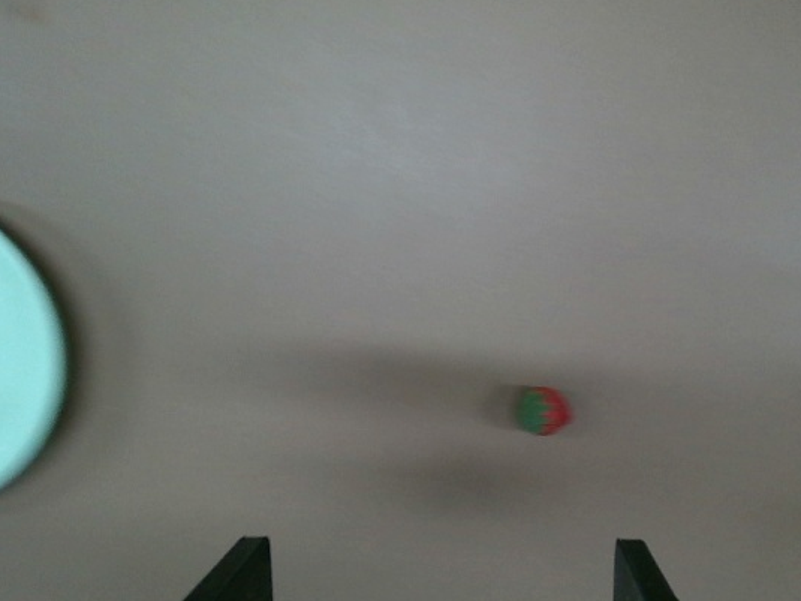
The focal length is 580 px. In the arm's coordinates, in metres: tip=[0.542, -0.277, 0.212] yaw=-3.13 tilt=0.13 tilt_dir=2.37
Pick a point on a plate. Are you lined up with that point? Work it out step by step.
Plate: pixel (24, 364)
Spot straight below the gripper: (435, 370)
Offset right in the picture ~ -0.243 m
Offset up in the picture ~ 0.015 m
Picture right, in the arm's axes = (cos(yaw), sin(yaw)) = (cos(-3.13), sin(-3.13)) = (-1.000, -0.012)
Picture up, in the arm's axes = (-sin(yaw), cos(yaw)) = (0.012, -1.000)
Move = offset right * picture right + offset up * picture up = -0.243 * (-1.000, -0.012) + 0.015 * (0.012, -1.000) = (0.243, -0.012) m
Target = tip + move = (0.542, -0.277) + (0.243, -0.012) = (0.785, -0.289) m
Distance to move = sqrt(0.243**2 + (-0.012)**2) = 0.243 m
Lined up (within 0.02 m)? 0.243 >= 0.02, so no
